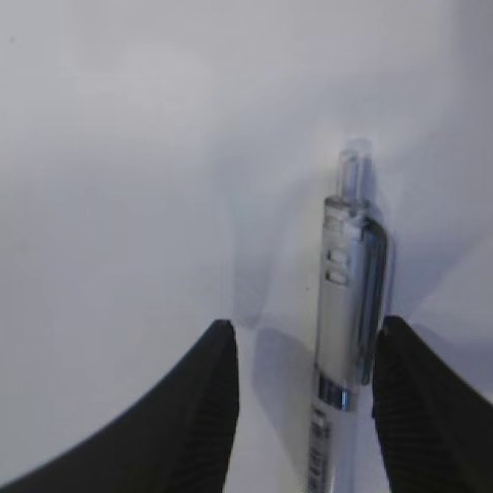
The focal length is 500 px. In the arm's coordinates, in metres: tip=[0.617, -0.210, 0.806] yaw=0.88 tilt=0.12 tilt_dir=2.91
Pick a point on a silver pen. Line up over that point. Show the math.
Silver pen: pixel (345, 340)
Going straight down, the gripper lands at: (304, 312)
Error right in the picture: about 0.010 m
Error up in the picture: about -0.002 m
Picture right, in the arm's axes = (cos(yaw), sin(yaw)) = (cos(0.88), sin(0.88)) = (0.637, 0.771)
Picture up, in the arm's axes = (-sin(yaw), cos(yaw)) = (-0.771, 0.637)
Move = error right * picture right + error up * picture up = 0.010 * (0.637, 0.771) + (-0.002) * (-0.771, 0.637) = (0.008, 0.006) m
Goal = tip + move = (0.617, -0.210) + (0.008, 0.006) = (0.625, -0.204) m
Length of the move = sqrt(0.008^2 + 0.006^2) = 0.010 m
Already lined up (within 0.02 m)? 0.010 < 0.02, so yes
